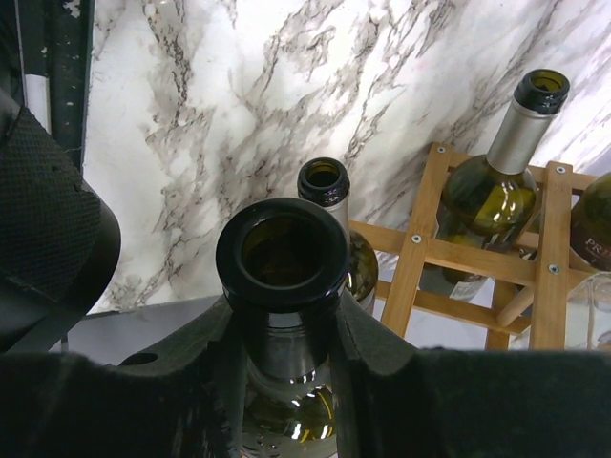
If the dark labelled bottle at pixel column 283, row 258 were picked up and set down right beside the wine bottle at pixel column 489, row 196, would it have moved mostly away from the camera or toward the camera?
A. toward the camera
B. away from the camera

B. away from the camera

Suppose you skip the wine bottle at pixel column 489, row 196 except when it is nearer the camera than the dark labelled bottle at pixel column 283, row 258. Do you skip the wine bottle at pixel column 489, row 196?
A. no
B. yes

B. yes

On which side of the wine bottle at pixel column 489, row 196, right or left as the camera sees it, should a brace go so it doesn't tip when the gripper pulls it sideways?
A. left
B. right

A. left

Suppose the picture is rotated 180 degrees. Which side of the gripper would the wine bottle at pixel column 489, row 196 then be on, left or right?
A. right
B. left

B. left

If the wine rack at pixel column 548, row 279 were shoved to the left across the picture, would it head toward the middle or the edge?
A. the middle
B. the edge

A. the middle

